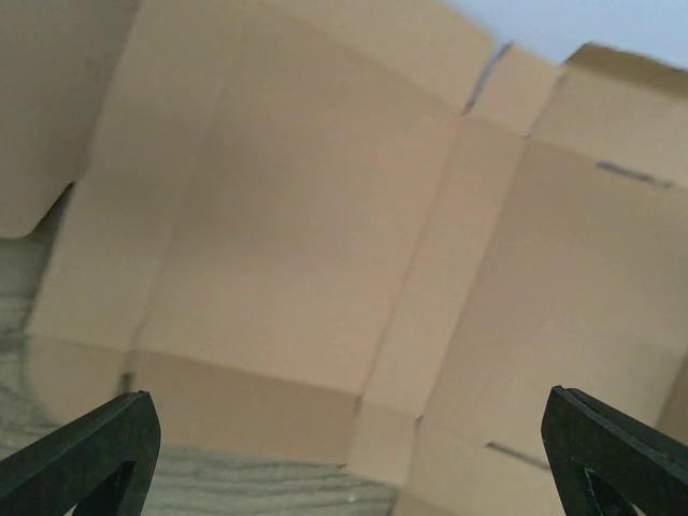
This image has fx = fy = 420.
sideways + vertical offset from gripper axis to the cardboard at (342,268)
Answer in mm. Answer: Move 5 millimeters left and 72 millimeters down.
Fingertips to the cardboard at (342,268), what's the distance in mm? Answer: Distance is 237 millimeters.
